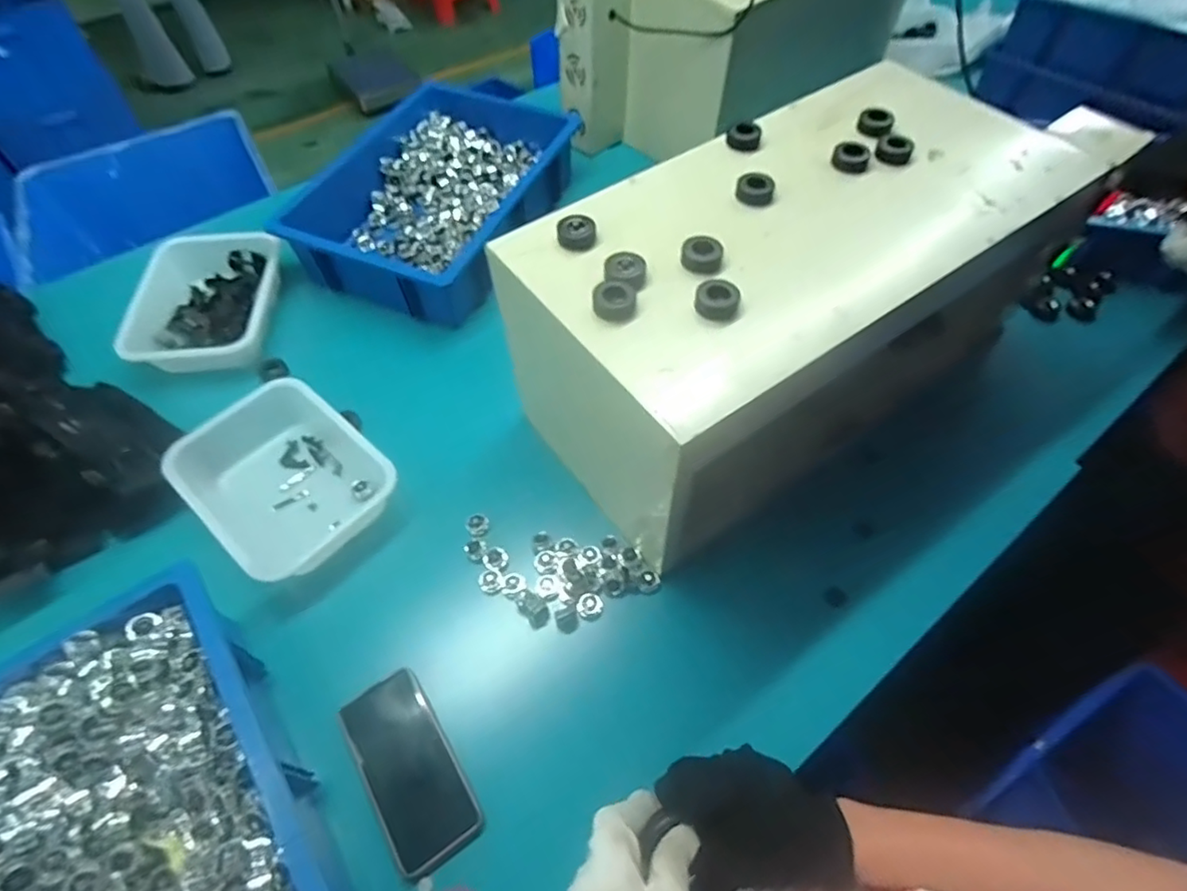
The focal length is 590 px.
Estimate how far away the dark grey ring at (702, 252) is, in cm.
53.5
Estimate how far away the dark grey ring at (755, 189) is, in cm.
59.3
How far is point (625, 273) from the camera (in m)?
0.518
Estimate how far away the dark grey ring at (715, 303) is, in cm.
50.3
